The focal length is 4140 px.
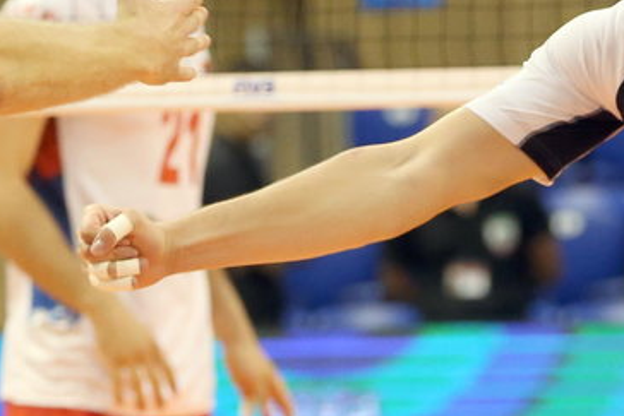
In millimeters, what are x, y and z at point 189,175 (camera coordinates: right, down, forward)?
(-356, -95, 12044)

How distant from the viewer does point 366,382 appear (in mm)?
16981

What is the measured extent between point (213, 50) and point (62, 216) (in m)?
12.6

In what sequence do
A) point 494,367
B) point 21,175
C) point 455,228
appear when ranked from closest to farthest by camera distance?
point 21,175 < point 494,367 < point 455,228

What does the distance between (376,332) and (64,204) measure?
5427mm

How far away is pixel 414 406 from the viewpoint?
55.5 feet

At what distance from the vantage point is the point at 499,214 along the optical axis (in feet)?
70.0

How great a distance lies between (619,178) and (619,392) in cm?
709

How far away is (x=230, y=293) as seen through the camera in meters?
12.8

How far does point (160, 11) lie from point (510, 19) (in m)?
16.3

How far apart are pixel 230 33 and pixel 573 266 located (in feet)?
12.6

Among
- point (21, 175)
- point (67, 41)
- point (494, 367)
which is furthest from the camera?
point (494, 367)

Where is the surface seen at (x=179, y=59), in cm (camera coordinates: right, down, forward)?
(-27, -31, 848)

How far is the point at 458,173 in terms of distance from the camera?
8.88 meters

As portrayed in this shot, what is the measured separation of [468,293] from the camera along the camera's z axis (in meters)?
21.1

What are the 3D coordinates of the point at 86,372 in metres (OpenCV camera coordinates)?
(-0.63, 0.46, 11.63)

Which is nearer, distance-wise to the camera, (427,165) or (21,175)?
(427,165)

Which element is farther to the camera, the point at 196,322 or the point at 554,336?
the point at 554,336

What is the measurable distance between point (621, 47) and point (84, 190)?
134 inches

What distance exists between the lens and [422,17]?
23.1 metres

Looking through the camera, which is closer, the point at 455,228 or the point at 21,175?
the point at 21,175

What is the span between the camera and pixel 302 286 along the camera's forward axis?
22329 millimetres

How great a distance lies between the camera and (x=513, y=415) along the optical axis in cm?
1692
